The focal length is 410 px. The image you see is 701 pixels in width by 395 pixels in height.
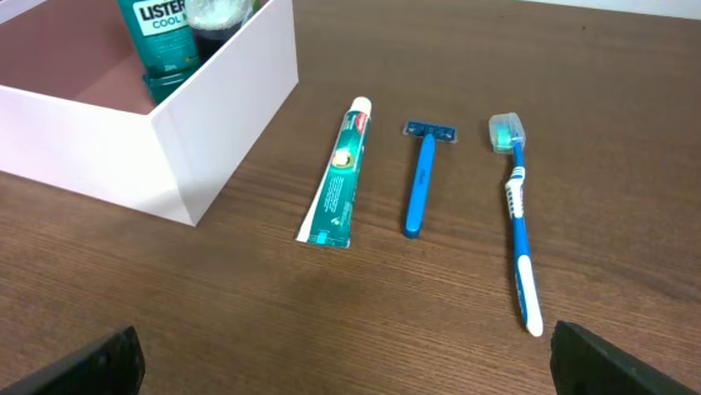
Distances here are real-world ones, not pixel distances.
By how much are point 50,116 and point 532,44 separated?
45.8 centimetres

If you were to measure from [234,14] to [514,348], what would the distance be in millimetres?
274

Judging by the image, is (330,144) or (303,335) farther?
(330,144)

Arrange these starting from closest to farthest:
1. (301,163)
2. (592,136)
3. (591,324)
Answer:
1. (591,324)
2. (301,163)
3. (592,136)

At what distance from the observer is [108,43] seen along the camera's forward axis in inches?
15.27

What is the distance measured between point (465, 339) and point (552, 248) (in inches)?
3.70

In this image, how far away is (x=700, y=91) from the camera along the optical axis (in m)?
0.401

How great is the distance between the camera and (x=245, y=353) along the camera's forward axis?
219 millimetres

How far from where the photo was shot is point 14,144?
0.876ft

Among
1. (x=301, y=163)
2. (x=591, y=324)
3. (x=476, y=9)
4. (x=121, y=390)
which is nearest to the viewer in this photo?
(x=121, y=390)

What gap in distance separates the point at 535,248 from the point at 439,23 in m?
0.326

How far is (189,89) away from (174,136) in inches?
1.13

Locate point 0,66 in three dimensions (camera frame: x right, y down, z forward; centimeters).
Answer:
(-27.1, -10.1, 30.2)

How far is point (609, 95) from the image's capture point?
15.48 inches

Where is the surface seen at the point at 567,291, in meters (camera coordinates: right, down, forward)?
(0.132, 0.057, 0.250)

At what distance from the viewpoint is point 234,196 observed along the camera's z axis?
0.294m

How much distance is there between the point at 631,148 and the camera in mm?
341

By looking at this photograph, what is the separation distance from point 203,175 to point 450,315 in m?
0.181

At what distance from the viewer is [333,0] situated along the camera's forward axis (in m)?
0.526

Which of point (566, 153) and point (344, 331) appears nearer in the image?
point (344, 331)

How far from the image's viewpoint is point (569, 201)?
11.80 inches

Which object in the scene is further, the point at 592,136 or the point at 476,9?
the point at 476,9

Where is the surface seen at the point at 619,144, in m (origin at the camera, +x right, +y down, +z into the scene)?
(0.225, -0.044, 0.345)
